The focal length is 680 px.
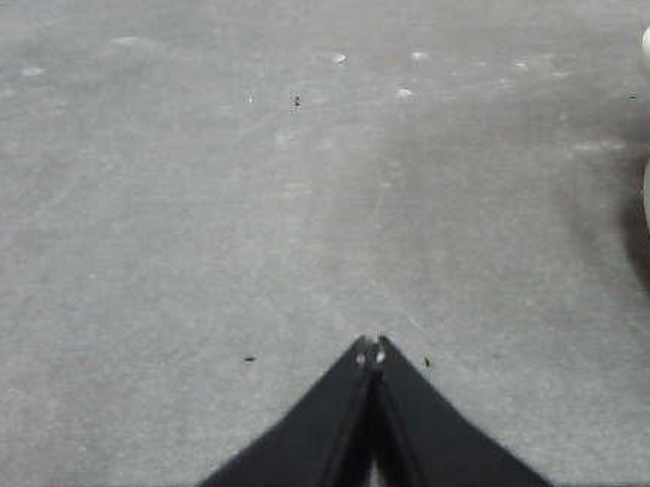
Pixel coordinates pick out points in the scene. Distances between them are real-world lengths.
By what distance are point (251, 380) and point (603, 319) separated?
0.492 feet

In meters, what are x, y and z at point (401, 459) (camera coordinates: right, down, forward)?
(0.010, 0.028, 0.090)

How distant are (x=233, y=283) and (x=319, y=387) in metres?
0.21

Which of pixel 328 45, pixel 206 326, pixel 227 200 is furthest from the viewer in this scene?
pixel 328 45

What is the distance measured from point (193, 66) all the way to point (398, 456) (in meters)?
0.49

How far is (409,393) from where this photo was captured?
0.343ft

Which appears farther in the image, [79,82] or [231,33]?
[231,33]

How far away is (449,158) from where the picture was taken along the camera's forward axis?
0.40 metres

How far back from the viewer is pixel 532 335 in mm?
279

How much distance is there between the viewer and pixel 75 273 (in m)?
0.33

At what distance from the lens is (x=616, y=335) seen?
0.905 feet

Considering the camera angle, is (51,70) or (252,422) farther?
(51,70)

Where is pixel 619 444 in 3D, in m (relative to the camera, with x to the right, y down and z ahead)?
(0.104, 0.071, 0.235)

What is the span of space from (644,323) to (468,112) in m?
0.21

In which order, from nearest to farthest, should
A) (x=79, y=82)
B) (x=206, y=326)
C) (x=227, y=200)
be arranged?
(x=206, y=326), (x=227, y=200), (x=79, y=82)

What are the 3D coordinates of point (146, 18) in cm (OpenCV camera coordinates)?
(-16.6, -21.1, 64.4)

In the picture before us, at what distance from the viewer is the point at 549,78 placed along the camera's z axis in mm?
487

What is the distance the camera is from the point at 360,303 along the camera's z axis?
30.3cm

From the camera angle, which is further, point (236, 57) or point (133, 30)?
point (133, 30)

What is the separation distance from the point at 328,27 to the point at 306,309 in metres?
0.37

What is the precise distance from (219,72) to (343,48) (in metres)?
0.10

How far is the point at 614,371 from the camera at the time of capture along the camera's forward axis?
261 mm

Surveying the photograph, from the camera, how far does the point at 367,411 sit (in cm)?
11.3
